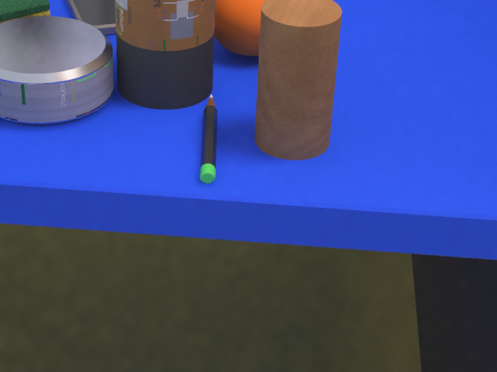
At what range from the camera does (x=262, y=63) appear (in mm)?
639

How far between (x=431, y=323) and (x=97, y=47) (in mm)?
1218

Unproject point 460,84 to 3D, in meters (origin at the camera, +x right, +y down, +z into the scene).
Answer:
(0.138, -0.066, 0.744)

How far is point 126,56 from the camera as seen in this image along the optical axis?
2.267 feet

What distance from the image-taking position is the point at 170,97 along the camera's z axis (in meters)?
0.696

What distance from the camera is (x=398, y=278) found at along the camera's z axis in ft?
6.854

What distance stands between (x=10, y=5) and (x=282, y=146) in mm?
210

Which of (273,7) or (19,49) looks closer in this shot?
(273,7)

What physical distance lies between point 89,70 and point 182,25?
0.198 ft

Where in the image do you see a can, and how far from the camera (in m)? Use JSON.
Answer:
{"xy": [53, 70], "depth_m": 0.662}

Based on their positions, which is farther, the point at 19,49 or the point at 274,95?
the point at 19,49

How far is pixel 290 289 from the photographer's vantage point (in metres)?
2.050

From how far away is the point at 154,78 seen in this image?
2.261 ft

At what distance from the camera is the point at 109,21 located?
2.562 ft

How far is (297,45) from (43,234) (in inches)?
63.01

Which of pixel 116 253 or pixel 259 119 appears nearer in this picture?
pixel 259 119

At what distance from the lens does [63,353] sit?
1.884 metres

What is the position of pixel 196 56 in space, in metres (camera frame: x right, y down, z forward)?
(-0.031, -0.078, 0.689)
